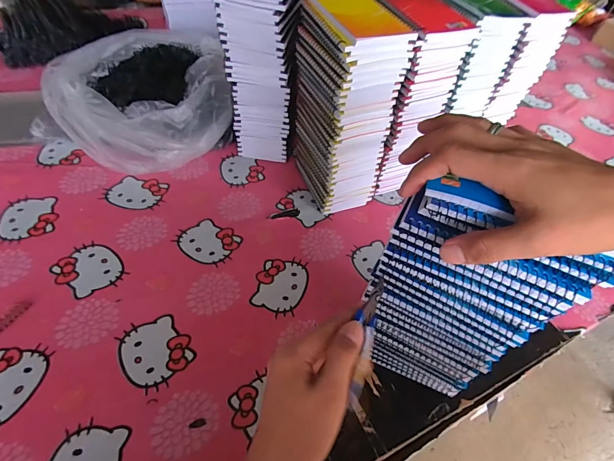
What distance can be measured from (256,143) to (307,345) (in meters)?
0.454

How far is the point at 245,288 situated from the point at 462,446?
1124 millimetres

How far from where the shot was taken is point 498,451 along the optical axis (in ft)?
3.847

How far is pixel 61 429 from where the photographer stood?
38.4 cm

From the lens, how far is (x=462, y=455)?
1160 millimetres

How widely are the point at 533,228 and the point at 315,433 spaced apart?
0.195m

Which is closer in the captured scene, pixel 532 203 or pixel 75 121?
pixel 532 203

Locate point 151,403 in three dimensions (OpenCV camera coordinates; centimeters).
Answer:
(-16.8, 18.9, 40.2)

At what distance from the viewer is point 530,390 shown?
1281 millimetres

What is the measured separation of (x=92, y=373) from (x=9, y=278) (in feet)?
0.629

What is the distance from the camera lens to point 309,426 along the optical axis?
9.65 inches

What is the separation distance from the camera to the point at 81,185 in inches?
23.94

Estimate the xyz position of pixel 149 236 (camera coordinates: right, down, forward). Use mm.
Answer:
(-233, 10, 548)

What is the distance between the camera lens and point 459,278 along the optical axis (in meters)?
0.262

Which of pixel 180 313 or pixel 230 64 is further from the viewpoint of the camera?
pixel 230 64

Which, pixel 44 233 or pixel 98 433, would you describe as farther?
pixel 44 233

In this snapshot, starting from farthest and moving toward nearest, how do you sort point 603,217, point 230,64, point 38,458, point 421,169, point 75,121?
point 75,121 → point 230,64 → point 38,458 → point 421,169 → point 603,217

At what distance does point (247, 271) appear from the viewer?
516 mm

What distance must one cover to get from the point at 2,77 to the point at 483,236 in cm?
100.1

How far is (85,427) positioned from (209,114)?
1.494 feet

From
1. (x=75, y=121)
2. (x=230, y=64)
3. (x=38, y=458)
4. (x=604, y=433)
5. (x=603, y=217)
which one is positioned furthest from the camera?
(x=604, y=433)

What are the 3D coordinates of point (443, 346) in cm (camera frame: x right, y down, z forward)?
(13.4, 11.4, 33.8)

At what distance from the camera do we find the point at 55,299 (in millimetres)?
474
